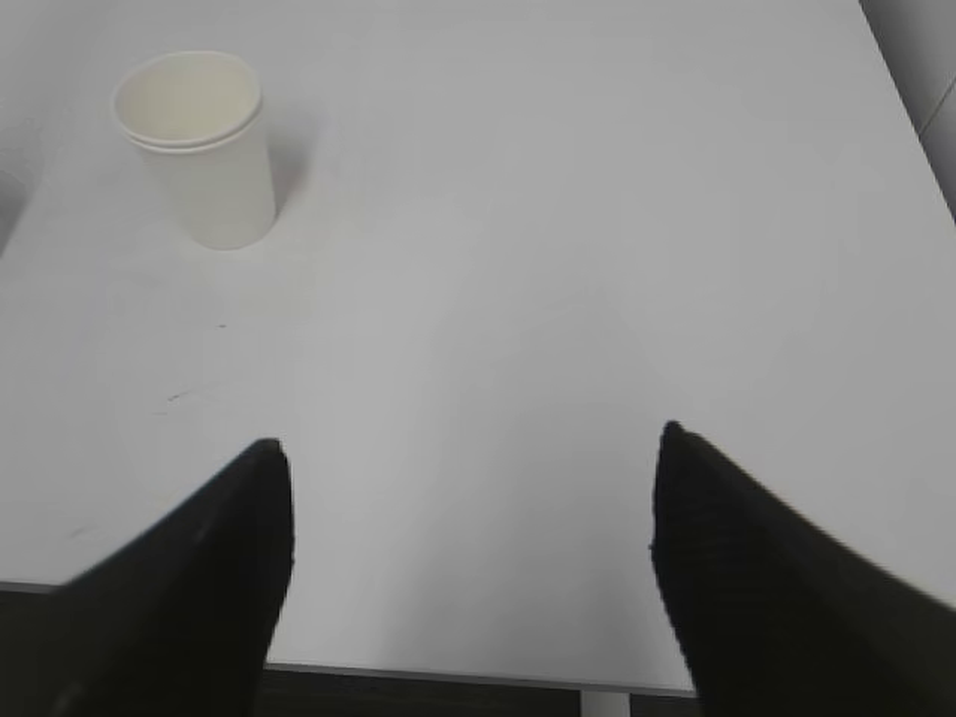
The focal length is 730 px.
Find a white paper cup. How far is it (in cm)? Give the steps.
Pixel: (187, 108)
Opposite edges: (157, 178), (260, 114)
Size in the image = √((260 − 157)² + (178 − 114)²) = 121 px
True size ≈ 6.2 cm
Distance from the camera = focal length × true size / size in the image = 730 × 6.2 / 121 = 37.4 cm
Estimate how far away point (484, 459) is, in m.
0.359
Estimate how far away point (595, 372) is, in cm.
39.0
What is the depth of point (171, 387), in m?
0.376
